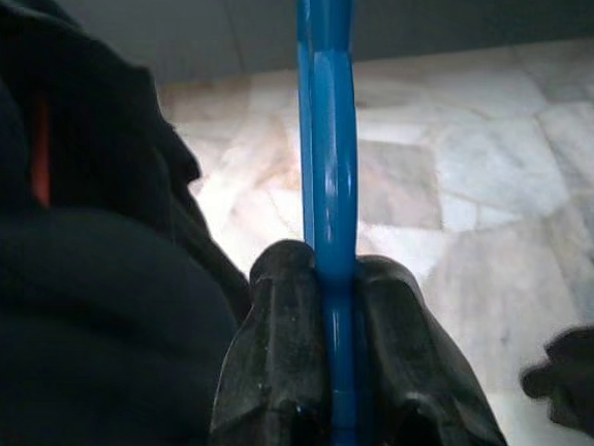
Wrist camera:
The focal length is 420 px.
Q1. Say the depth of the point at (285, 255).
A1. Approximately 86mm

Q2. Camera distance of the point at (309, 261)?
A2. Approximately 85mm

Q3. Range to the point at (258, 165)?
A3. Approximately 1137mm

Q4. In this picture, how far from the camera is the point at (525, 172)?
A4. Approximately 977mm

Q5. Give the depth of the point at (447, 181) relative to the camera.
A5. Approximately 999mm

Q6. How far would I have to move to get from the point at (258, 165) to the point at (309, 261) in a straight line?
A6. Approximately 1070mm

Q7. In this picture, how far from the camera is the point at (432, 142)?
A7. Approximately 1075mm

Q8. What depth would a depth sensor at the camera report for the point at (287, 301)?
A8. Approximately 71mm

